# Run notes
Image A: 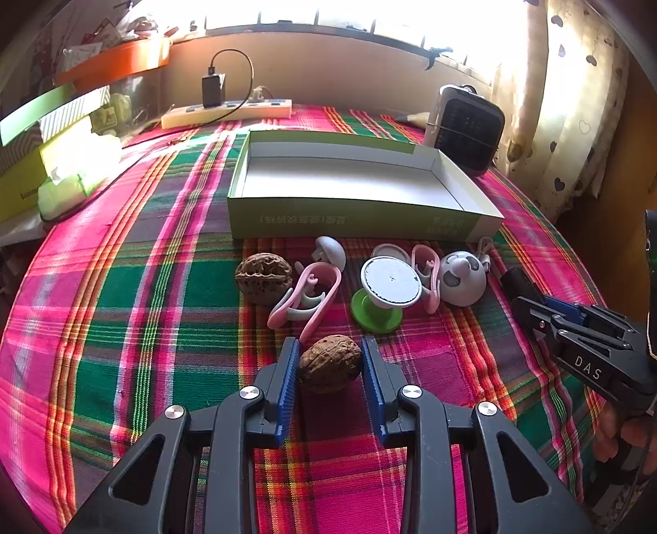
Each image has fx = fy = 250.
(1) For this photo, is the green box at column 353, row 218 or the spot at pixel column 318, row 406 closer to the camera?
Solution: The spot at pixel column 318, row 406 is the nearer one.
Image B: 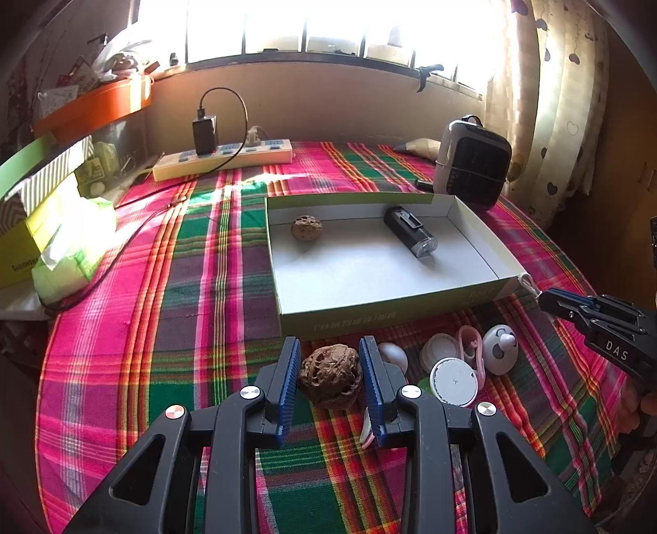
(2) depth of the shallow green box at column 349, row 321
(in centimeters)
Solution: 16.8 cm or so.
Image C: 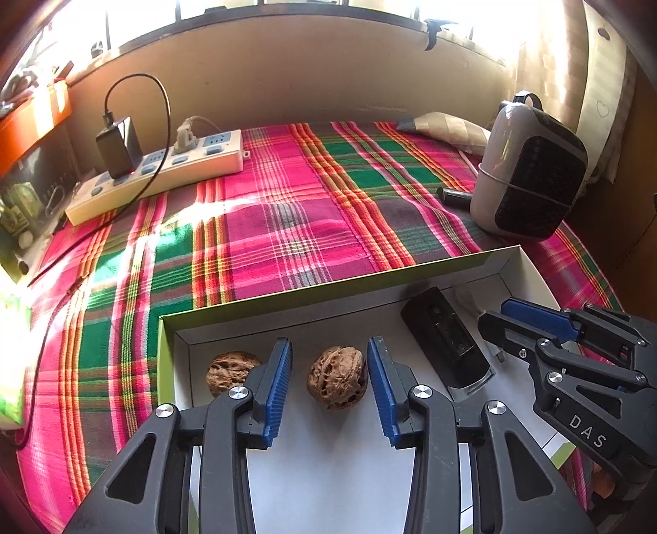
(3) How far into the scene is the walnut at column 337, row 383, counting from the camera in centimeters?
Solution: 10.5 cm from the camera.
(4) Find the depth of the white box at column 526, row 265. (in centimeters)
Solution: Roughly 14.6 cm from the viewpoint.
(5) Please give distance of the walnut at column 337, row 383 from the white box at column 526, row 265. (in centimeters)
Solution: Roughly 16.1 cm in a straight line.
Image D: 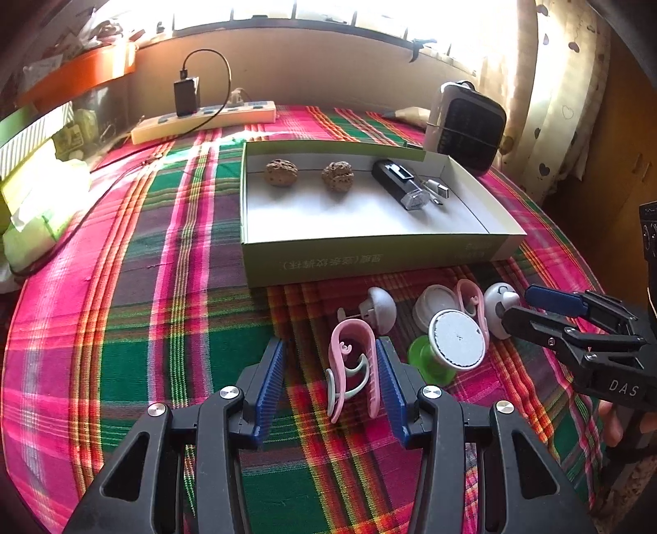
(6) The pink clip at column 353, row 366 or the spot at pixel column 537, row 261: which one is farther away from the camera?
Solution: The farther one is the spot at pixel column 537, row 261.
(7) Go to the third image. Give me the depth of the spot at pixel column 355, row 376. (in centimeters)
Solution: I'd estimate 10.6 cm.
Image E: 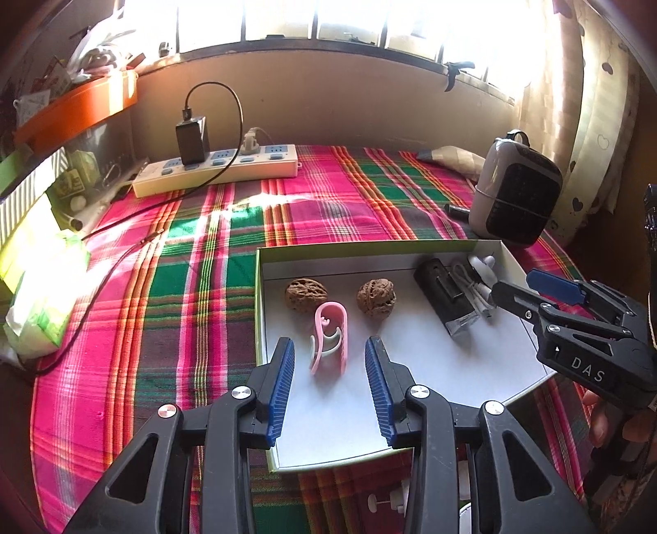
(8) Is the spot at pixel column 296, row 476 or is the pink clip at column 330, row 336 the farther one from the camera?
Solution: That would be the pink clip at column 330, row 336.
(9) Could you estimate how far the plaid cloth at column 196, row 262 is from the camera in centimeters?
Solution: It's roughly 21.1 cm from the lens.
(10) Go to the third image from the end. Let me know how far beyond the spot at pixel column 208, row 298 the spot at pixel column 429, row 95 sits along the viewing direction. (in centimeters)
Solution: It's 22.9 cm farther away.
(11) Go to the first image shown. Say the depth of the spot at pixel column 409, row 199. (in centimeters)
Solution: Approximately 24.4 cm.
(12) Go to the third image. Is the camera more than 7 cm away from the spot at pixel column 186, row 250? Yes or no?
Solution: Yes.
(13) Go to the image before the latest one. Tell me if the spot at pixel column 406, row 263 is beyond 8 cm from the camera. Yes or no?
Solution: Yes.
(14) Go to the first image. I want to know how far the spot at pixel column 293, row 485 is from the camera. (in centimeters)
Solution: The spot at pixel column 293, row 485 sits about 8.5 cm away.
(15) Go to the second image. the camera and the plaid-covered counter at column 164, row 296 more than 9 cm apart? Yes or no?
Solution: Yes.
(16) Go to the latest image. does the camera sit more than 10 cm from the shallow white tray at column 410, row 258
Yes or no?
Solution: Yes.
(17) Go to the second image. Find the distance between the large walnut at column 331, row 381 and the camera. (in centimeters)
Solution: Close to 9.5 cm.
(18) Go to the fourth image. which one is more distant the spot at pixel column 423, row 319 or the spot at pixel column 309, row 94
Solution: I'd go with the spot at pixel column 309, row 94.
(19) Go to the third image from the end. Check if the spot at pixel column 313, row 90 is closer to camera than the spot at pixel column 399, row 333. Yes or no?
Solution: No.
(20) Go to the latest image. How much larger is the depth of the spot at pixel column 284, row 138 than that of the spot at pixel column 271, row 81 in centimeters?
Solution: by 9.1 cm
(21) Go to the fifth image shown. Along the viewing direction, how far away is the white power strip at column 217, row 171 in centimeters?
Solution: Maybe 29.8 cm.
